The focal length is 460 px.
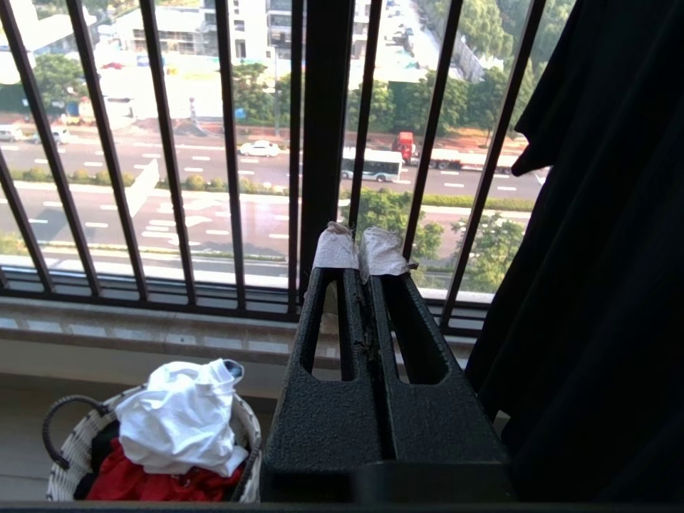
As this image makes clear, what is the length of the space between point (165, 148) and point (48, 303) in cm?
58.9

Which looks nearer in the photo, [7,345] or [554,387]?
[554,387]

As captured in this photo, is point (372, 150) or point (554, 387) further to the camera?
point (372, 150)

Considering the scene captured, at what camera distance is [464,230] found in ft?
3.384

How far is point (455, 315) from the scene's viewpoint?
1174mm

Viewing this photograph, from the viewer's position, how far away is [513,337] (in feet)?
1.876

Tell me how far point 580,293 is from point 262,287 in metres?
0.825

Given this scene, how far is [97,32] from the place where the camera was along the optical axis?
2.577 ft

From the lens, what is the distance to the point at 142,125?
0.895 meters

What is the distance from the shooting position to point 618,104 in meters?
0.446

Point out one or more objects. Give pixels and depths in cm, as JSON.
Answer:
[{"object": "laundry basket", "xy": [73, 466], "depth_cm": 85.0}, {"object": "garment", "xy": [180, 420], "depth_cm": 81.1}]

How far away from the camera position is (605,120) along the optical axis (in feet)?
1.520

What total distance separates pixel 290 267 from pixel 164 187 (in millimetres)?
334

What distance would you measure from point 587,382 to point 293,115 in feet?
2.131

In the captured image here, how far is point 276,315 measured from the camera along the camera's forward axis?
1.157 m

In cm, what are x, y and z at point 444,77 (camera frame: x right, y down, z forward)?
(17.7, -31.2, 81.4)

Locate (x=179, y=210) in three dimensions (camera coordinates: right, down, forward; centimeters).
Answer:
(-35.4, -10.2, 99.3)

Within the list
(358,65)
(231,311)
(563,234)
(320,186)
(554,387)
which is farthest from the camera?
(231,311)
